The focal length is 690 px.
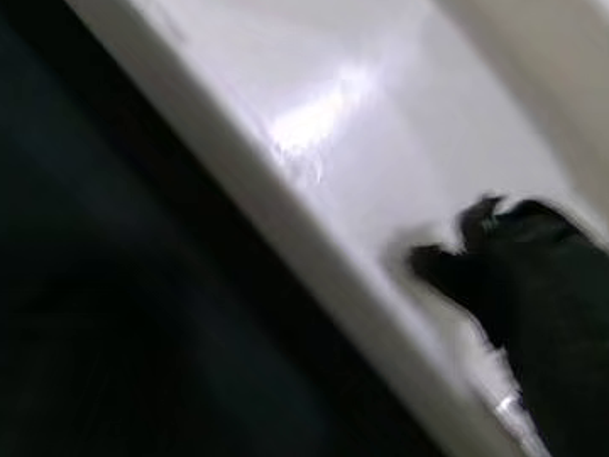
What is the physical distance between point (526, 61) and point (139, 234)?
0.106 m

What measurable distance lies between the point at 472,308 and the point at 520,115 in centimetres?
8.4

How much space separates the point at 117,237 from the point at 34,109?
1.10 inches

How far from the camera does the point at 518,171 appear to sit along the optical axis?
0.536ft

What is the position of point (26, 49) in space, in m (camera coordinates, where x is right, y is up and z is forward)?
(-0.051, 0.033, 0.121)

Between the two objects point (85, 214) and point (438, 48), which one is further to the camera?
point (438, 48)

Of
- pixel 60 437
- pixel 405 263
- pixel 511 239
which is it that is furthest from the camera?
pixel 405 263

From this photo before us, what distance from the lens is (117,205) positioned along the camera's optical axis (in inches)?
4.69

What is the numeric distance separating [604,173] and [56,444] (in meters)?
0.144

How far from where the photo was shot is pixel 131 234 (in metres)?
0.117

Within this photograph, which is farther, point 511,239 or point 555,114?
point 555,114

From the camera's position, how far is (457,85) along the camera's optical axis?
0.537 feet

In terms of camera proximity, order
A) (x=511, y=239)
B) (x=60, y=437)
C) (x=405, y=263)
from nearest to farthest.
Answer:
(x=60, y=437) → (x=511, y=239) → (x=405, y=263)

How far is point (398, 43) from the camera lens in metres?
0.161

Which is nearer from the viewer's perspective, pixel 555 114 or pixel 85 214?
pixel 85 214

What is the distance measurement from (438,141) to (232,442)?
82 mm

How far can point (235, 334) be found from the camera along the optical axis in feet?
0.374

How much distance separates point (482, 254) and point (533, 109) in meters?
0.084

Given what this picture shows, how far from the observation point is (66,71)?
123 mm

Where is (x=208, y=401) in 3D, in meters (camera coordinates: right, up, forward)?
(-0.015, -0.028, 0.110)

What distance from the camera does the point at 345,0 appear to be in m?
0.158

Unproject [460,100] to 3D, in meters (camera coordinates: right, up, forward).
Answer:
(0.036, 0.030, 0.163)

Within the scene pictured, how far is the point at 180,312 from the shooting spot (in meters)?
0.111
